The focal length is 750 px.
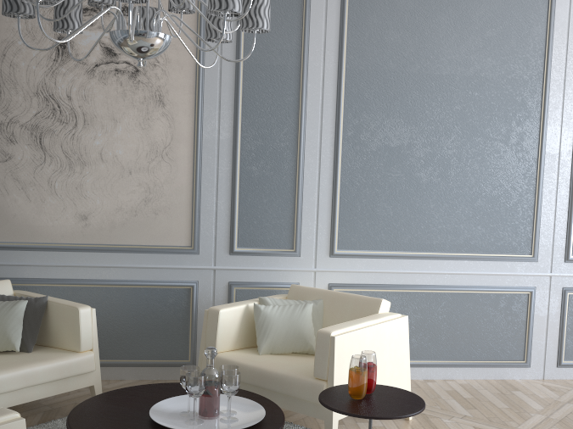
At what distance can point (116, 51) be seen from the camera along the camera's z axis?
165 inches

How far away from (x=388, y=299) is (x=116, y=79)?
2.02m

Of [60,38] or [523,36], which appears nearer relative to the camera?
[60,38]

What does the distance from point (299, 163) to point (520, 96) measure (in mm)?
1396

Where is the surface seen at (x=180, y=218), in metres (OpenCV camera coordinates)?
(-0.60, 0.02, 4.30)

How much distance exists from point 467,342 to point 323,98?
5.62 feet

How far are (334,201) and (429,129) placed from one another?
2.34 feet

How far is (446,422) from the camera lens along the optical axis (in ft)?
12.5

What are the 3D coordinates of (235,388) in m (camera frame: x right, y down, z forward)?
(-0.20, 0.69, 2.98)

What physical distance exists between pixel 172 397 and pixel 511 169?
2465 millimetres

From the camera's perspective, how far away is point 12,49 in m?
4.11

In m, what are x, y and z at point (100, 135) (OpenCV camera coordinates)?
(-1.03, -0.44, 4.21)

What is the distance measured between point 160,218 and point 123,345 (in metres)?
0.76

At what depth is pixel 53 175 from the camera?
4.19 metres

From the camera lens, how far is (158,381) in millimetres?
4313

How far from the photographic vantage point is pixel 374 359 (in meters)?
2.96

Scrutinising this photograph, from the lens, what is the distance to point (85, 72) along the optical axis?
4.17 m

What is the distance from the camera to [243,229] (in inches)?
171

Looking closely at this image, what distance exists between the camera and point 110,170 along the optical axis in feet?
13.9

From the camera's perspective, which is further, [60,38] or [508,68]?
[508,68]

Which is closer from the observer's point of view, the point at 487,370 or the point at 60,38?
the point at 60,38
